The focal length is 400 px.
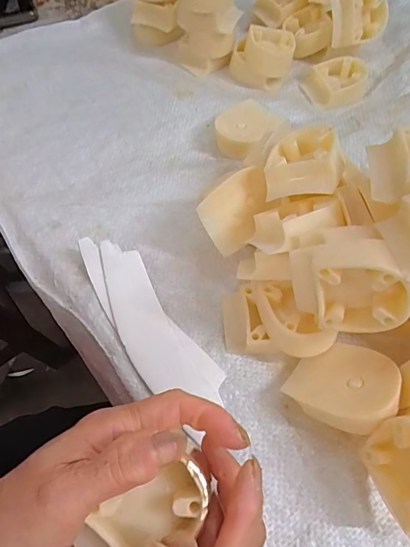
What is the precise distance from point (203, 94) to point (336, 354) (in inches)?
11.53

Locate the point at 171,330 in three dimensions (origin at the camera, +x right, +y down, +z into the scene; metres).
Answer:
(-0.024, 0.041, 0.286)

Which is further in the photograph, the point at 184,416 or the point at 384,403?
the point at 384,403

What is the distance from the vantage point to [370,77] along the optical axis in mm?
429

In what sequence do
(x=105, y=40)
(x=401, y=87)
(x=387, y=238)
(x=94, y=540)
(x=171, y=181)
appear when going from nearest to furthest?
(x=94, y=540) → (x=387, y=238) → (x=171, y=181) → (x=401, y=87) → (x=105, y=40)

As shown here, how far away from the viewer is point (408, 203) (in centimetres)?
21.0

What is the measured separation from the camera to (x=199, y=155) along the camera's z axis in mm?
372

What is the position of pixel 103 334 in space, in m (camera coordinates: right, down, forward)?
(-0.072, 0.043, 0.287)

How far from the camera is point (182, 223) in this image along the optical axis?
33.2cm

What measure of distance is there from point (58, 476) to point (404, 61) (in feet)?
1.59

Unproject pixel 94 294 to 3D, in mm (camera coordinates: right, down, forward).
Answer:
(-82, 16, 300)

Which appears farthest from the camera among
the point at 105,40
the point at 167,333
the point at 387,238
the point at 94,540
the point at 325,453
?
the point at 105,40

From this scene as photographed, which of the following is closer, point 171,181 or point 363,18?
point 171,181

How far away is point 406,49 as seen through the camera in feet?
1.45

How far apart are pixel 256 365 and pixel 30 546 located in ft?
0.54

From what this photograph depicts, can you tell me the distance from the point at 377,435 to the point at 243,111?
29.5cm

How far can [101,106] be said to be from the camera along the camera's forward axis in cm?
40.7

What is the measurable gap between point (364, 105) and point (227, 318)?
0.900ft

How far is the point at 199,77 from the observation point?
1.415 feet

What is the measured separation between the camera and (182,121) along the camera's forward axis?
39.0cm

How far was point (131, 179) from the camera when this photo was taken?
35.2 cm

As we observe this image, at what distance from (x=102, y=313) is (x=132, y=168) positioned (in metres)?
0.14

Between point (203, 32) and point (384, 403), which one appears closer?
point (384, 403)
